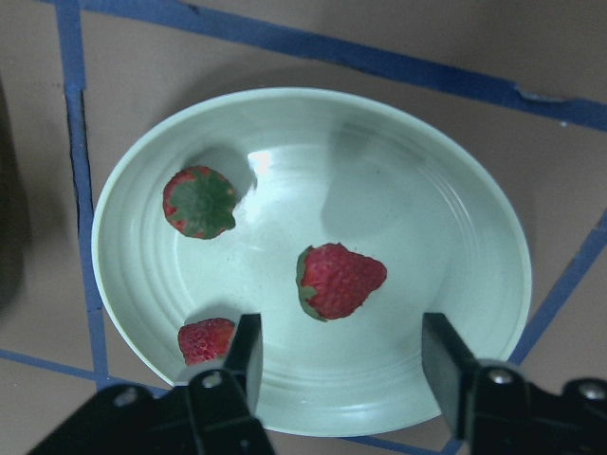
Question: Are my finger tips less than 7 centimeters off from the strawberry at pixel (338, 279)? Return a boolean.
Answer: True

